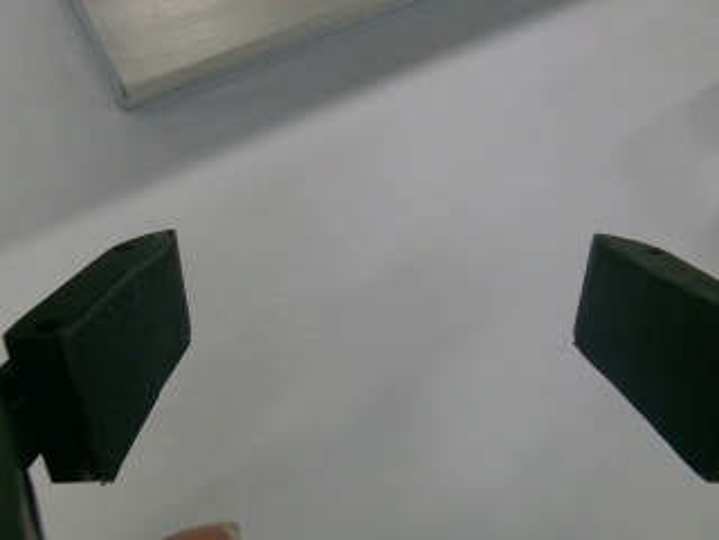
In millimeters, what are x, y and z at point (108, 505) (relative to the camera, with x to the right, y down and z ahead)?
(-81, 76, 155)

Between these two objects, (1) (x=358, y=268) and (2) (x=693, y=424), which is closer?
(2) (x=693, y=424)

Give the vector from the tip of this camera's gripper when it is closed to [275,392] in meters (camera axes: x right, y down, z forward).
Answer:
(-0.038, 0.042, 0.063)

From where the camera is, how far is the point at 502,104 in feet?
0.808

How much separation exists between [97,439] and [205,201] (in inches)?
5.97

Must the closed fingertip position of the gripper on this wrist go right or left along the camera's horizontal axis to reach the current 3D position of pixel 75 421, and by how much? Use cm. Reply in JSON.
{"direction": "left", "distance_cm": 4.9}

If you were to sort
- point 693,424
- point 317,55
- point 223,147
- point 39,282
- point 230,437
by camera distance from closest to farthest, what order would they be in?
point 693,424 → point 230,437 → point 39,282 → point 223,147 → point 317,55

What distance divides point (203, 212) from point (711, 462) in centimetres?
18.6

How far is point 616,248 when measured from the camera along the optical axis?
94mm

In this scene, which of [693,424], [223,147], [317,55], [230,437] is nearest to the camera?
[693,424]

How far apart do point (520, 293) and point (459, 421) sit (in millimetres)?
59

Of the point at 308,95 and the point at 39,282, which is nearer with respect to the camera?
the point at 39,282

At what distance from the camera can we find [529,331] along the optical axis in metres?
0.192

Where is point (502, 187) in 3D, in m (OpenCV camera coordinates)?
(0.065, -0.037, 0.223)

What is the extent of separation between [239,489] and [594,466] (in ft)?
0.400

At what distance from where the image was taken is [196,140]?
0.737ft

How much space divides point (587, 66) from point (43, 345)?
0.284m

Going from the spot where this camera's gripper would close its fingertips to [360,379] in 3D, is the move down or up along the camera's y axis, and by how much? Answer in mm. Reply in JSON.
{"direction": "down", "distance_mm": 38}

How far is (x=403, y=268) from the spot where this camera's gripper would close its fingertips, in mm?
89

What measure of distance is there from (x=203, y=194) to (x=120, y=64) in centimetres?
7.8

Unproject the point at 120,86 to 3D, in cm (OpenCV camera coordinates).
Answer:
(-11.0, -8.4, 22.1)

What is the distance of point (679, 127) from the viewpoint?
0.246 metres

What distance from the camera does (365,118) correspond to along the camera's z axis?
9.33 inches

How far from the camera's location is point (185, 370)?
17.6 cm

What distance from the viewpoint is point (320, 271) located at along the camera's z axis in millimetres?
198

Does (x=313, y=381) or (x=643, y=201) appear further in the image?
(x=643, y=201)

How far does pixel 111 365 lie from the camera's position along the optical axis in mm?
75
